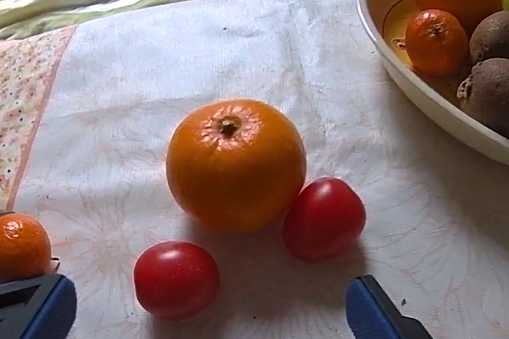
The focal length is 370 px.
From the camera's view, which side of the brown kiwi at (504, 95) faces away from the orange at (236, 155), left or right, so a sideways reach there won't hit the orange at (236, 155)? Answer: Right
Which thirds line could the brown kiwi at (504, 95) reach without crossing the centre of the frame: right or left? Answer: Right
If the photo is trimmed a little at a time from the top, which of the brown kiwi at (504, 95) or the orange at (236, 155) gets cut off first? Answer: The brown kiwi
